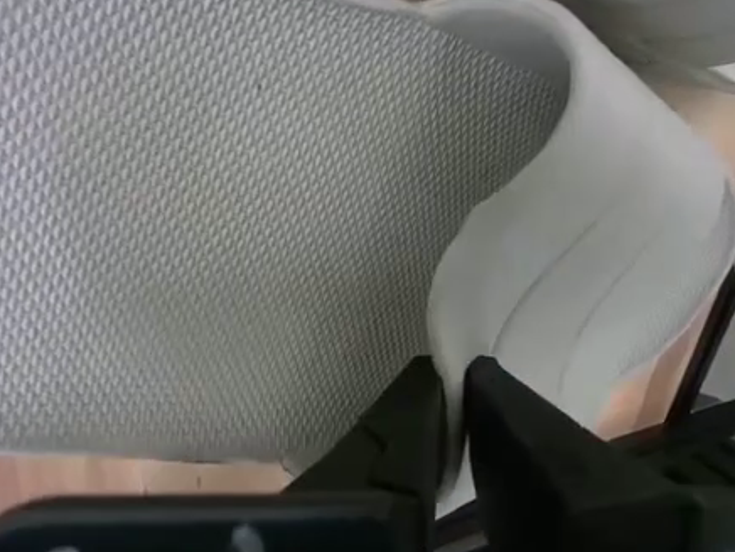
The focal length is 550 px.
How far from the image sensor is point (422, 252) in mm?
124

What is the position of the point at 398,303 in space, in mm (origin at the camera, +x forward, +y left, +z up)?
(126, -7, -6)

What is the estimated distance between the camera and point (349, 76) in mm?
109

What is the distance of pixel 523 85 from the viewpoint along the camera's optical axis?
11.8 cm

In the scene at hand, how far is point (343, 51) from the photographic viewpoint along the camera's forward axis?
107 mm

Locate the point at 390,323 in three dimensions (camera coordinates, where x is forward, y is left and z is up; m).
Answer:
(0.126, -0.005, -0.011)

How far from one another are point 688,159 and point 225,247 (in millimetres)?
111

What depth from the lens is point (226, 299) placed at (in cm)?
11.2

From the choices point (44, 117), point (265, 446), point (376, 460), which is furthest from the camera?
point (265, 446)

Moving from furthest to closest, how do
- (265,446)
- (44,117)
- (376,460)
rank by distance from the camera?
(265,446) > (44,117) > (376,460)

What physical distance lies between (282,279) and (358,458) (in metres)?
0.056

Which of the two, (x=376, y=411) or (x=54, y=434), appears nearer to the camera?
(x=376, y=411)

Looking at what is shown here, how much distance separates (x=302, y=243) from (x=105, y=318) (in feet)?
0.130

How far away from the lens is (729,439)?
0.758 feet

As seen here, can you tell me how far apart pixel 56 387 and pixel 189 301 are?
2.8 centimetres

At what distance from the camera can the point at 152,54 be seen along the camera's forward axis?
96 millimetres

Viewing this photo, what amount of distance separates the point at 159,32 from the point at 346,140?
3.8 cm

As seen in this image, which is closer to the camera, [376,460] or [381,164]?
[376,460]

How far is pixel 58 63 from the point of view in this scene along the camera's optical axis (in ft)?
0.299

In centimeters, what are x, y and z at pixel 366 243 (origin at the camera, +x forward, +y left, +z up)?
(12.0, 0.0, 0.7)

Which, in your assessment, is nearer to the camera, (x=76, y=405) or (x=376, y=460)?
(x=376, y=460)

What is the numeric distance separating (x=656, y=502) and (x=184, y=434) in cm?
9.9

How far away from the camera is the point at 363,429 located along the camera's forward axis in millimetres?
73
